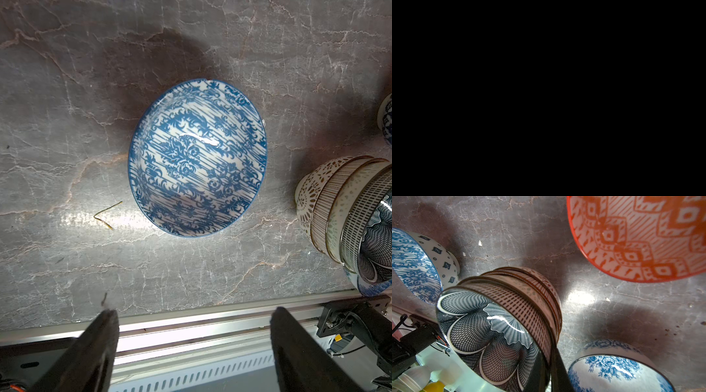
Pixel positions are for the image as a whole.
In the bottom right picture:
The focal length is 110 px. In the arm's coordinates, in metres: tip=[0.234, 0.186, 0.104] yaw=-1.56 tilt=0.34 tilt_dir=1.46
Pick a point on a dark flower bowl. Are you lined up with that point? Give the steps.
Dark flower bowl: at (487, 331)
Going straight down, the gripper lands at: (568, 301)
Offset right in the picture ≈ -0.088 m
Offset up in the picture ≈ -0.018 m
Picture right, in the arm's axes = (cos(yaw), sin(yaw)) = (cos(-1.56), sin(-1.56)) = (0.011, -1.000)
Picture up, in the arm's axes = (-sin(yaw), cos(yaw)) = (1.000, 0.011)
Move = offset right · picture right + offset up · picture up = -0.088 · (0.011, -1.000) + (-0.018) · (1.000, 0.011) = (-0.019, 0.088) m
Target = tip + move = (0.234, 0.186) + (-0.019, 0.088) = (0.215, 0.274) m
Length of the move = √((-0.019)² + 0.088²) = 0.090 m
Lined up (within 0.02 m)? 0.090 ≥ 0.02, so no
